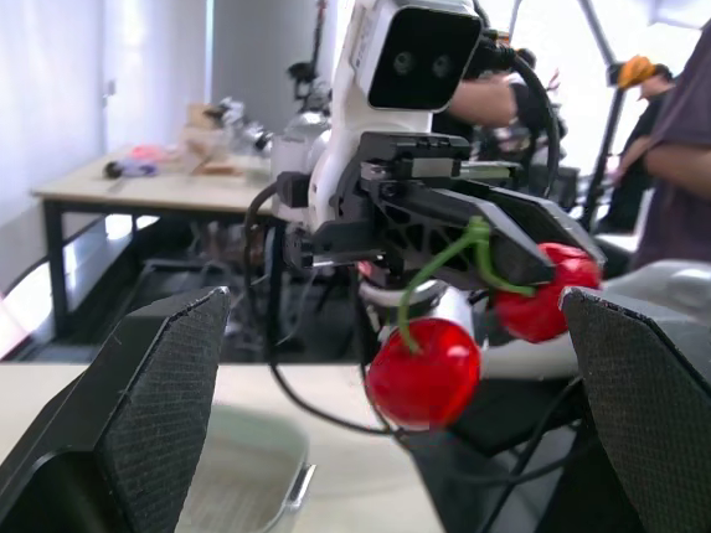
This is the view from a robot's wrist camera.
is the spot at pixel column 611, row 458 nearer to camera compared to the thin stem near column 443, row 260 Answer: yes
